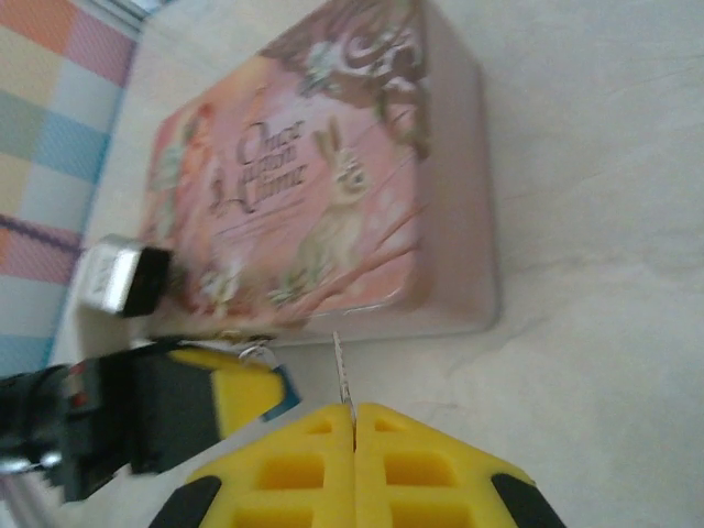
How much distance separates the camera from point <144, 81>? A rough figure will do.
63 cm.
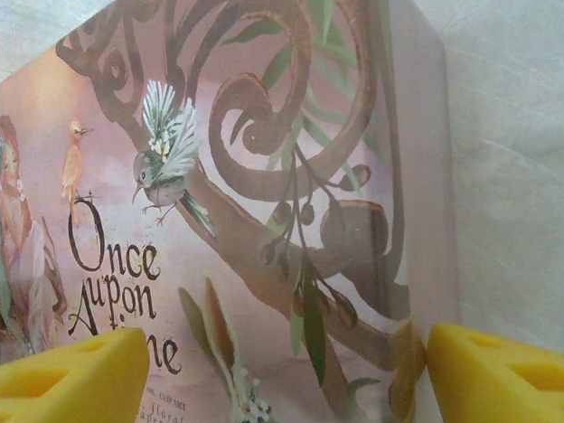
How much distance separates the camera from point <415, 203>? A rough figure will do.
8 cm.
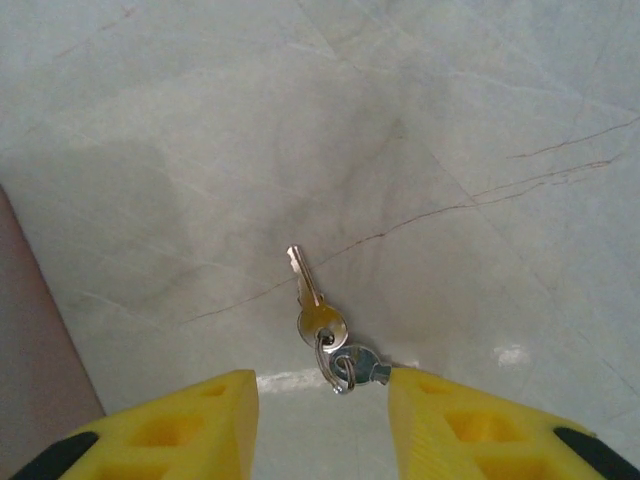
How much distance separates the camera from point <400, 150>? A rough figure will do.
9 cm.
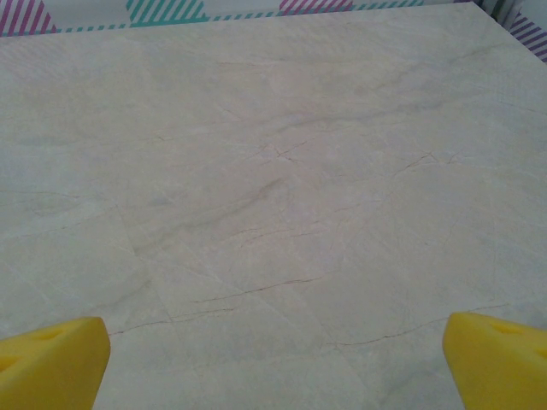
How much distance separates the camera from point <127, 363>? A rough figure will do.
15 cm.
